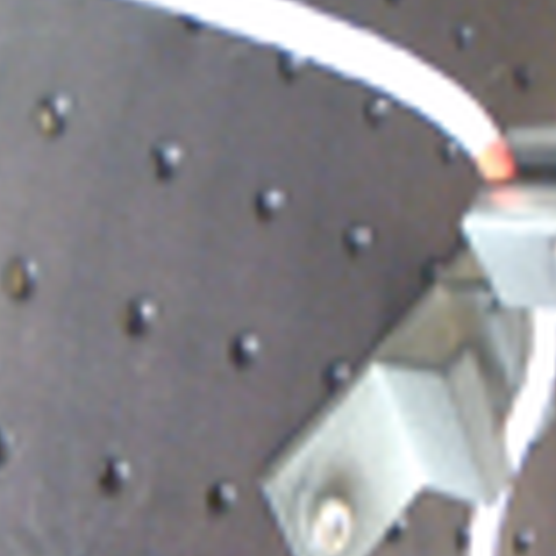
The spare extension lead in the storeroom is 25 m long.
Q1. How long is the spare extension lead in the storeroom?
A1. 25 m

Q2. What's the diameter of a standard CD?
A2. A standard CD is 120 mm across.

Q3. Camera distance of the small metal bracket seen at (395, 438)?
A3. 0.179 m.

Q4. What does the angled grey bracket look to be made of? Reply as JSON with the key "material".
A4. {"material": "metal"}

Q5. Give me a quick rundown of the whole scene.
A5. A dark surface with a regular grid of holes fills most of the view. Angled grey metal-looking pieces sit on the right, one with a round fastener near the bottom. A white cable curves in from the top to the pieces on the right, and more white cable runs down below them.

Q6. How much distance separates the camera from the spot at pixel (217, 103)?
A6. 0.157 m.

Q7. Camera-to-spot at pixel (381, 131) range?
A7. 0.179 m.

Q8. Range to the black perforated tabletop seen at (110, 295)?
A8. 0.146 m.

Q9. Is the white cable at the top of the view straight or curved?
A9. Curved

